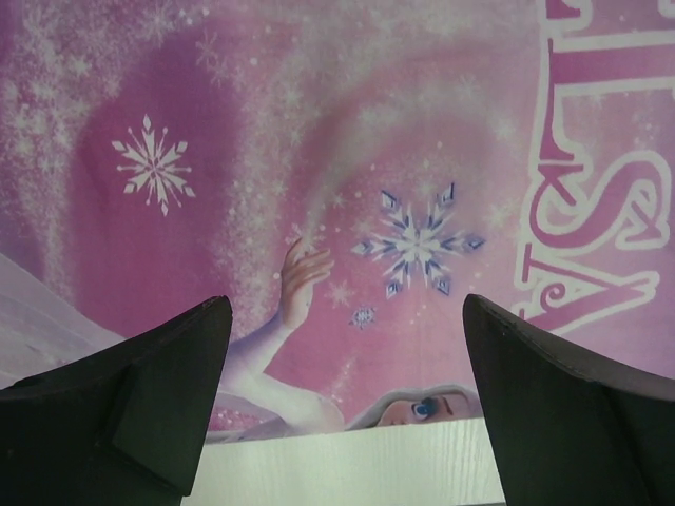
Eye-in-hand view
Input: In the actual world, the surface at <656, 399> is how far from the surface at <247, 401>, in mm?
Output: about 229 mm
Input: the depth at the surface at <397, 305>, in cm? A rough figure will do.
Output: about 23 cm
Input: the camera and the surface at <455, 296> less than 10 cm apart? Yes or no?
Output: no
